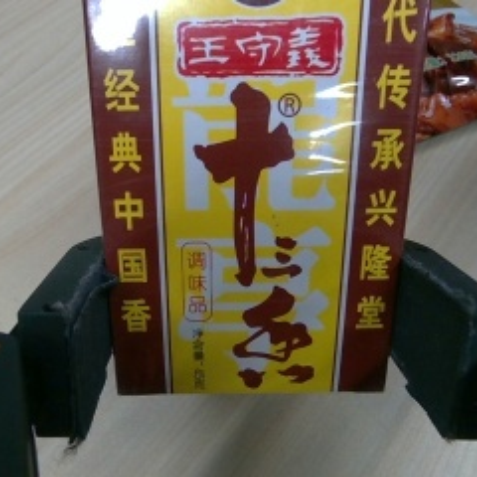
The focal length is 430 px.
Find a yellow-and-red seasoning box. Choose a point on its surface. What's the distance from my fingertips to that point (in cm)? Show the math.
Where the fingertips would meet: pixel (245, 267), depth ≈ 11.4 cm
Yellow-and-red seasoning box: pixel (257, 94), depth ≈ 7.5 cm
Ahead = object depth - fingertip depth = 7.5 - 11.4 = -3.9 cm
Right of the fingertips ≈ -0.1 cm
Down from the fingertips ≈ -3.2 cm
Total distance = sqrt(ahead^2 + right^2 + down^2) = sqrt((-3.9)^2 + (-0.1)^2 + (-3.2)^2) = 5.0 cm
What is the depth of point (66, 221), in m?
0.191
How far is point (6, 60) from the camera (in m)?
0.258
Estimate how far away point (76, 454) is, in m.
0.142
